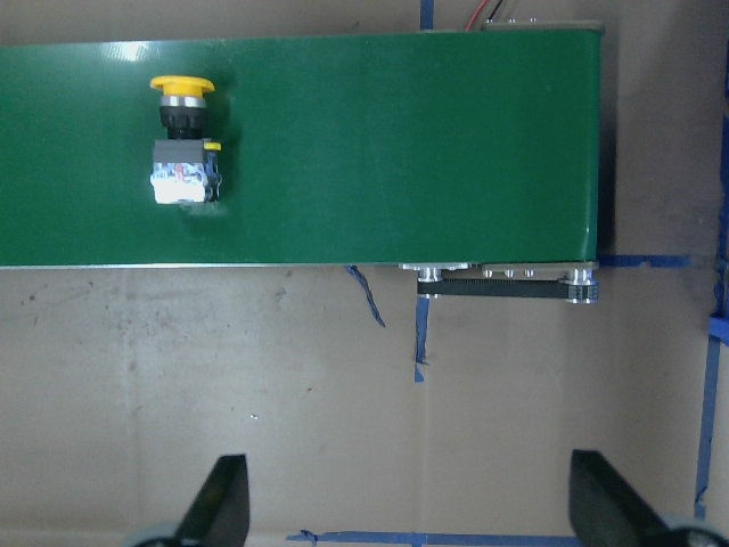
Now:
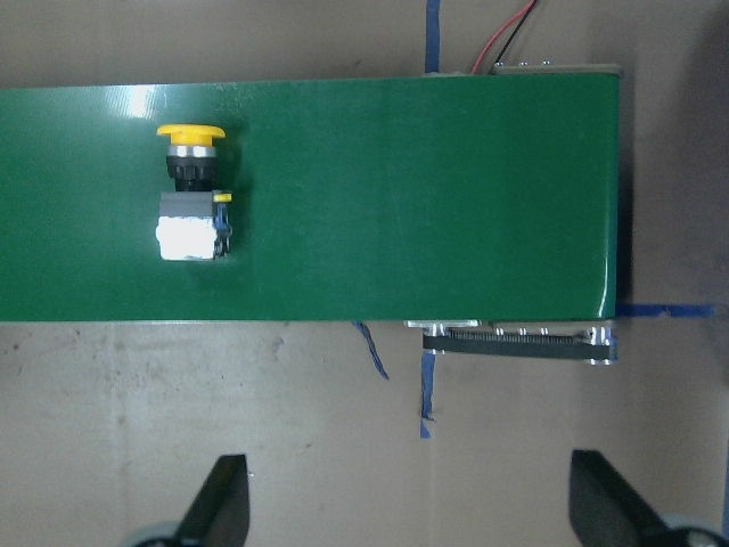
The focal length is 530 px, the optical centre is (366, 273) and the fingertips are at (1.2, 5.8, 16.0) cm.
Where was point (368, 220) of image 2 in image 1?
[349, 169]
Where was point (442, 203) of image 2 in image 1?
[419, 152]
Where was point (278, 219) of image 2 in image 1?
[264, 168]
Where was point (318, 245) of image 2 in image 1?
[302, 192]
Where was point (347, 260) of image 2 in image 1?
[329, 206]
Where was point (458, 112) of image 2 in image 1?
[434, 67]
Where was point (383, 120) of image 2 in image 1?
[362, 74]
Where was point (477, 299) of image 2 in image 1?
[453, 242]
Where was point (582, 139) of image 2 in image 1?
[563, 91]
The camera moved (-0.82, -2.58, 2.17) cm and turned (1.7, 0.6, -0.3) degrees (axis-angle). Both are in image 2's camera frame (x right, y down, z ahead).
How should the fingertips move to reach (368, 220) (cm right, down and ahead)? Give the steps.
Match in image 1: (349, 169)
Lens distortion: small
Without the rotation = (349, 169) rotated by (-1.7, -0.6, 0.3) degrees = (344, 185)
Shift in y = 185 − 220 = -35 px
Pixels from centre = 185 − 273 = -88 px
Depth = (focal length × move down − pixels from centre × move ahead) ÷ shift = (530 × (-2.58) − (-88) × 2.17) ÷ (-35) = (-1367.4 − (-190.96)) ÷ (-35) = -1176.44 ÷ (-35) = 33.6 cm
Right of the camera = (x − centre x) × depth ÷ focal length = (368 − 366) × 33.6 ÷ 530 = 0.1 cm
Down from the camera = (y − centre y) × depth ÷ focal length = (220 − 273) × 33.6 ÷ 530 = -3.4 cm
Offset = (right, down, depth) − fingertips = (0.1, -3.4, 33.6) − (1.2, 5.8, 16.0) = (-1.1, -9.2, 17.6) cm
Between the fingers? no
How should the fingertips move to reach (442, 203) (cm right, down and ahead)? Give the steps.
Match in image 1: (419, 152)
Lens distortion: small
Without the rotation = (419, 152) rotated by (-1.7, -0.6, 0.3) degrees = (414, 169)
Shift in y = 169 − 203 = -34 px
Pixels from centre = 169 − 273 = -104 px
Depth = (focal length × move down − pixels from centre × move ahead) ÷ shift = (530 × (-2.58) − (-104) × 2.17) ÷ (-34) = (-1367.4 − (-225.68)) ÷ (-34) = -1141.72 ÷ (-34) = 33.6 cm
Right of the camera = (x − centre x) × depth ÷ focal length = (442 − 366) × 33.6 ÷ 530 = 4.8 cm
Down from the camera = (y − centre y) × depth ÷ focal length = (203 − 273) × 33.6 ÷ 530 = -4.4 cm
Offset = (right, down, depth) − fingertips = (4.8, -4.4, 33.6) − (1.2, 5.8, 16.0) = (3.6, -10.2, 17.6) cm
Between the fingers? no
